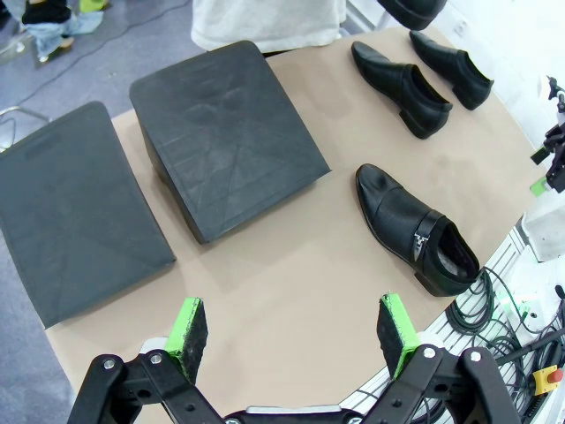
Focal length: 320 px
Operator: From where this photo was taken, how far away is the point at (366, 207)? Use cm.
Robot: 51.5 cm
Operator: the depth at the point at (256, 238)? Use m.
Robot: 0.482 m
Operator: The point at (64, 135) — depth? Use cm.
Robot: 35.1 cm
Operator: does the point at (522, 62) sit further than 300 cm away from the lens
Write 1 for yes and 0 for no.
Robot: 0
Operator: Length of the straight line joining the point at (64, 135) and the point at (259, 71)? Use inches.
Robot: 11.8 in
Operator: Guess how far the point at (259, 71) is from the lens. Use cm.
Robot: 45.3 cm
